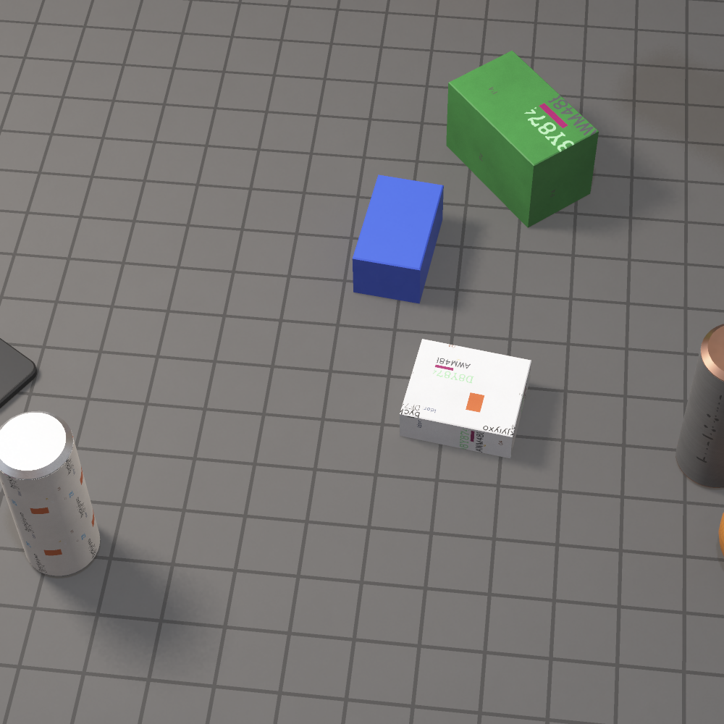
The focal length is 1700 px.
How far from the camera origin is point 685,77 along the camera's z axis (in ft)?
4.84

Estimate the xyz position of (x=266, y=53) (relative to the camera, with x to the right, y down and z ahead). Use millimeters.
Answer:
(-85, -272, 1501)

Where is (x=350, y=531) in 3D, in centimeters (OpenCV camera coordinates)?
(-0.8, 12.1, 121.0)

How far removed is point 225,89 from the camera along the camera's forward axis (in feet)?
4.84

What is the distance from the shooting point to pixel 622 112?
145.2cm

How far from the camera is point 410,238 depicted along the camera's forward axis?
1.31m

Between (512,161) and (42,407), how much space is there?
412 mm

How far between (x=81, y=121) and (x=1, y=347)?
25.0 centimetres

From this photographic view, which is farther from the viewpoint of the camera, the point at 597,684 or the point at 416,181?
the point at 416,181

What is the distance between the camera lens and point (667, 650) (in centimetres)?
115.1

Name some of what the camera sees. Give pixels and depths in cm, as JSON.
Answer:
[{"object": "box", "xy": [465, 398], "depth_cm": 124.1}, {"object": "can", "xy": [48, 493], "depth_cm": 110.3}]

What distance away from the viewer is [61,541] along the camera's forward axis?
3.779 feet

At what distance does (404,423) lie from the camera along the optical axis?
48.94 inches

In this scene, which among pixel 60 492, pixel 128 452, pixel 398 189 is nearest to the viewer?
pixel 60 492

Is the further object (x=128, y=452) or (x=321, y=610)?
(x=128, y=452)

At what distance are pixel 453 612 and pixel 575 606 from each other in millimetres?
84

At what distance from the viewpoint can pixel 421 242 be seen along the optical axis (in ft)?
4.31

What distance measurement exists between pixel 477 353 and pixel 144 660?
1.090ft
